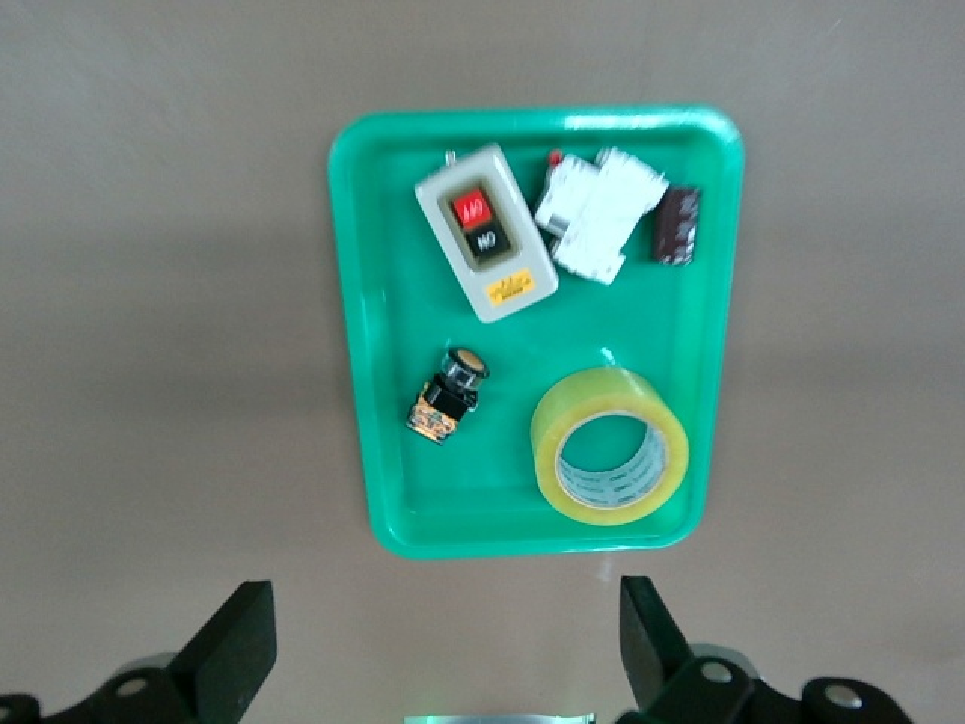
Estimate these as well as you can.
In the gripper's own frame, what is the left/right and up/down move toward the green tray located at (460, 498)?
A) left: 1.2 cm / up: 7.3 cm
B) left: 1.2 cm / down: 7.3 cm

B)

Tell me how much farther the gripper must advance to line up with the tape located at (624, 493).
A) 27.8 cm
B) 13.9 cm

A)

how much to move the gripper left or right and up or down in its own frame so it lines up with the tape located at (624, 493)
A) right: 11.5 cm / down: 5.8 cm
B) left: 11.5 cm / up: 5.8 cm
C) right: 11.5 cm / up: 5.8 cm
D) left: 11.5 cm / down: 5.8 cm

A)

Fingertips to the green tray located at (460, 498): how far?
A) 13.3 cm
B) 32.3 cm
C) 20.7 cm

B)

